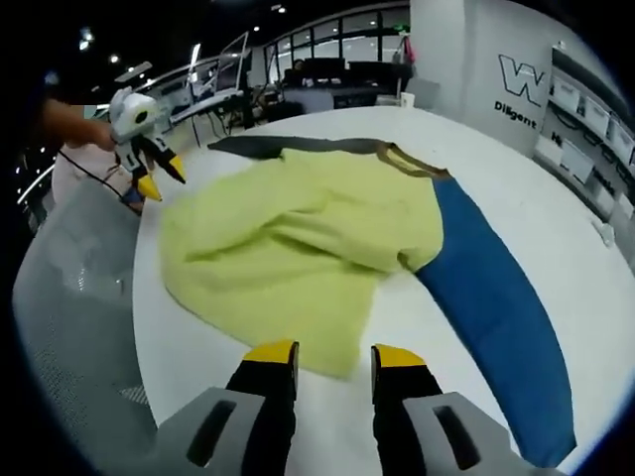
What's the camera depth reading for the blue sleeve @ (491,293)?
15.3 cm

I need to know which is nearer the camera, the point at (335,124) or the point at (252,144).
the point at (252,144)

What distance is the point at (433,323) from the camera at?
14.5 cm

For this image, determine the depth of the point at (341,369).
12.4 cm

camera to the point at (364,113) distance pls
64.0 cm

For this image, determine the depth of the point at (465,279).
16.6 cm

